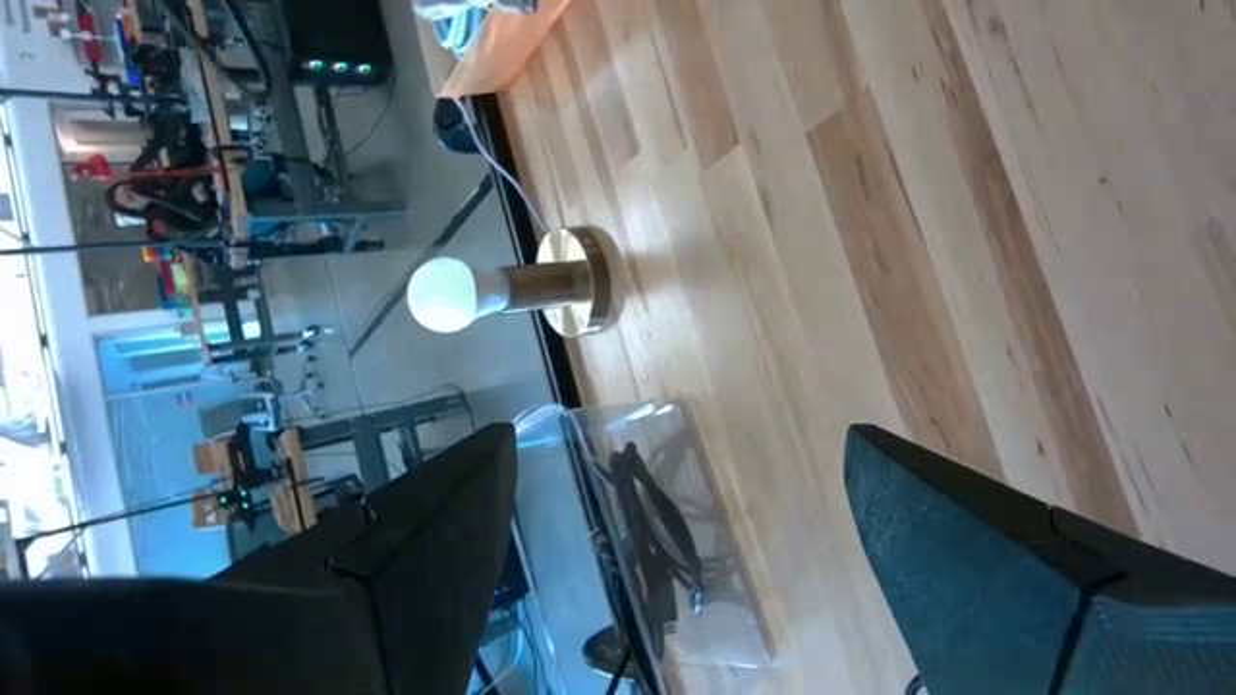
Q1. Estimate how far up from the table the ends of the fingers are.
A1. To bring its tips level with the table, the hand must descend 23.4 centimetres.

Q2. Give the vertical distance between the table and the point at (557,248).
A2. Relative to the table, the height of the point at (557,248) is 1.6 centimetres.

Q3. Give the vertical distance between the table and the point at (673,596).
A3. Relative to the table, the height of the point at (673,596) is 4.3 centimetres.

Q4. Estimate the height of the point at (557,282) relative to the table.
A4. The point at (557,282) is 3.3 centimetres above the table.

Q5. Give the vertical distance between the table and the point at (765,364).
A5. Measured up from the table, the point at (765,364) is at 0.0 centimetres.

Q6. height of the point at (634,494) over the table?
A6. Relative to the table, the height of the point at (634,494) is 5.9 centimetres.

